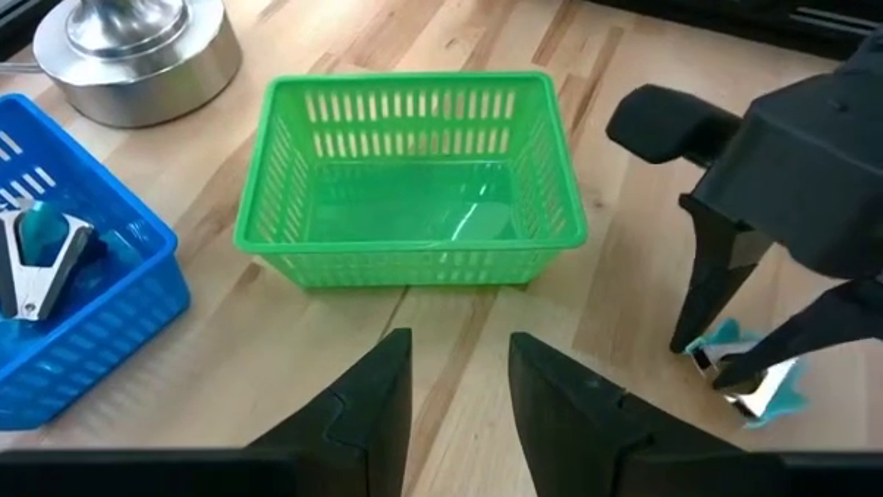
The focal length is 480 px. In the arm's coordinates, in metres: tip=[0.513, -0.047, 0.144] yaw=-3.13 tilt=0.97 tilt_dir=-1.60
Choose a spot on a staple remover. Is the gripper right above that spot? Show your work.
Staple remover: at (21, 261)
Going straight down, the gripper lands at: (427, 470)
Gap right in the image: about -0.200 m
Gap up in the image: about 0.088 m
Image right, in the arm's axes = (cos(yaw), sin(yaw)) = (cos(-3.13), sin(-3.13)) = (-1.000, -0.012)
Image up, in the arm's axes = (-sin(yaw), cos(yaw)) = (0.012, -1.000)
Move = gap right * image right + gap up * image up = -0.200 * (-1.000, -0.012) + 0.088 * (0.012, -1.000) = (0.201, -0.086) m
Goal = tip + move = (0.513, -0.047) + (0.201, -0.086) = (0.714, -0.133) m
Distance to move = sqrt(0.201^2 + (-0.086)^2) = 0.219 m
Lined up (within 0.02 m)? 0.219 >= 0.02, so no
